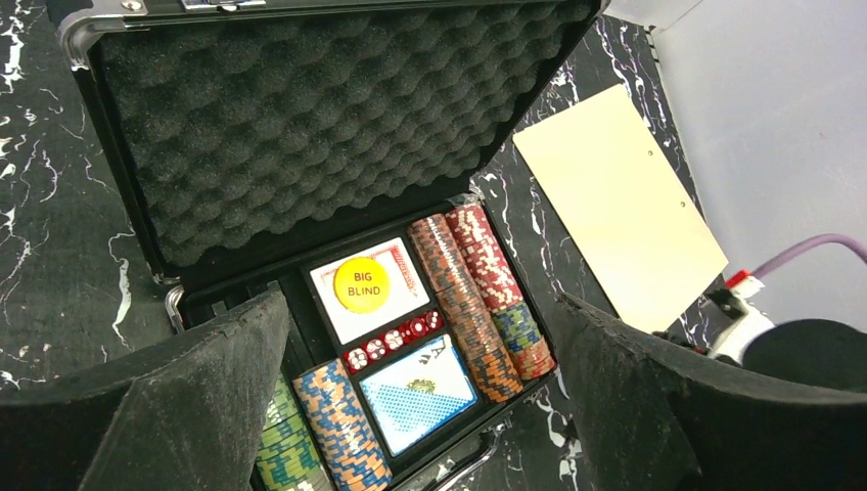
**Camera view: the yellow button left or right of the gripper?
[A] right
[B] left**
[B] left

**How far must the end effector move forward until its tips are level with the yellow button?
[A] 12 inches
[B] 1 inch
[C] 6 inches
[D] 3 inches**
[C] 6 inches

